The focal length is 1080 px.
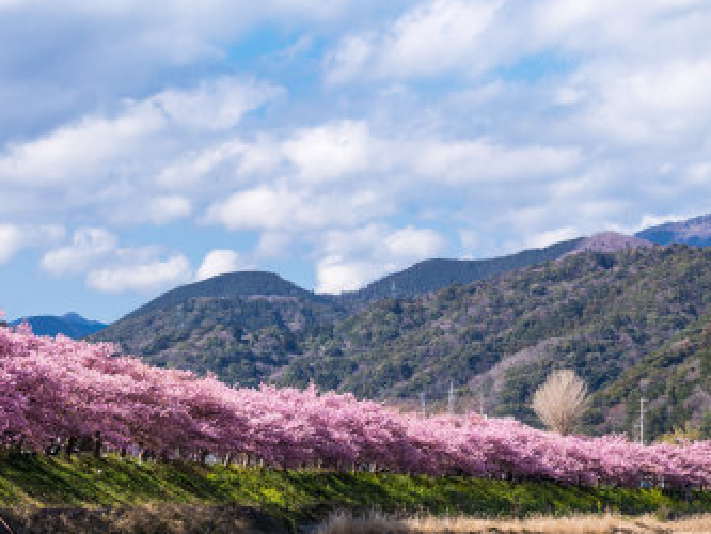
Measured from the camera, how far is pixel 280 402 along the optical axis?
73.8 meters

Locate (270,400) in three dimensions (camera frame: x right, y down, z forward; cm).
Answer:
(-576, 903, 7340)

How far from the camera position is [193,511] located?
45.4 m

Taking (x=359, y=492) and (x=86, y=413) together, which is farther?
(x=359, y=492)

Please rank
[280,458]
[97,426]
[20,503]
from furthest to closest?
1. [280,458]
2. [97,426]
3. [20,503]

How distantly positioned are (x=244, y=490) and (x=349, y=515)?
6536 millimetres

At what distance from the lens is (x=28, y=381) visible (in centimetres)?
4234

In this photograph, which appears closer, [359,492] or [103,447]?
[103,447]

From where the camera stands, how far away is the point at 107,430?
48728 mm

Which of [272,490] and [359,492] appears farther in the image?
[359,492]

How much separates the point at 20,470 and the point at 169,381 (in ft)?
62.4

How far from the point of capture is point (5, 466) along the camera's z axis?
41.4m

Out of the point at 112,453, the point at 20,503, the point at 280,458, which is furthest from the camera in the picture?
the point at 280,458

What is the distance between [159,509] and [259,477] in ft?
72.3

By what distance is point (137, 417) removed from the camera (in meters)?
52.2

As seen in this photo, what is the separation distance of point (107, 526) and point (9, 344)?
11089mm

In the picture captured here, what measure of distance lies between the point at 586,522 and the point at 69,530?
37.1m

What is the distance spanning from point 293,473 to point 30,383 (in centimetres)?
3112

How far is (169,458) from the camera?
6041 cm

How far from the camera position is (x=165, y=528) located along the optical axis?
4179cm

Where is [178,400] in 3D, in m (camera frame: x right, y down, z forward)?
(-9.41, 7.10, 57.87)

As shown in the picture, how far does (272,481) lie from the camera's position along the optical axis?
6504cm

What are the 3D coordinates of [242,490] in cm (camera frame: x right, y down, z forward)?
(-622, 1230, 5995)
